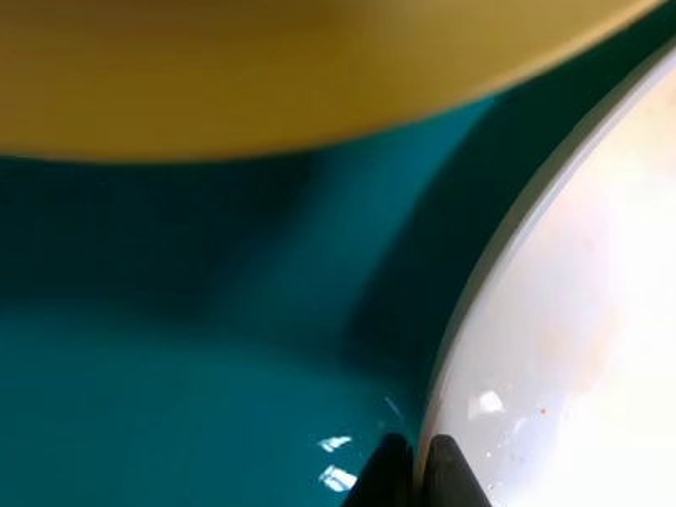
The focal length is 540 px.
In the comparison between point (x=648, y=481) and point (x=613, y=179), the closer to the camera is point (x=613, y=179).
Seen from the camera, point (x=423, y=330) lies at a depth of 10.2cm.
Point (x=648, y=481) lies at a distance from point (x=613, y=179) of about 7.9cm.
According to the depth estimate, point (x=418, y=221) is 9.1cm from the camera.
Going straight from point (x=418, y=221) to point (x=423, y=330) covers 2.3cm.
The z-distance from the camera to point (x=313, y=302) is 9.7cm.
